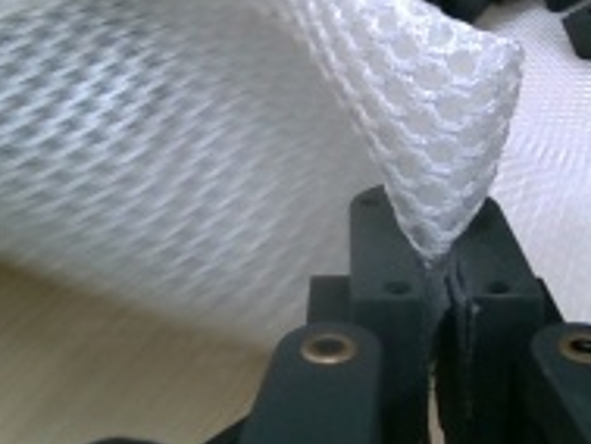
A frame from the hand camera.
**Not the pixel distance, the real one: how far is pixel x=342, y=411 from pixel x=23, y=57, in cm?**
8

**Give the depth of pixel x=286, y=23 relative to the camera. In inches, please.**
4

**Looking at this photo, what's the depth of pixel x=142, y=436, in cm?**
14

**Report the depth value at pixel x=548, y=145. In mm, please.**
225

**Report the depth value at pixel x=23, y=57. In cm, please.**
11

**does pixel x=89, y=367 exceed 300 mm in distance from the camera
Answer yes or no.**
No.

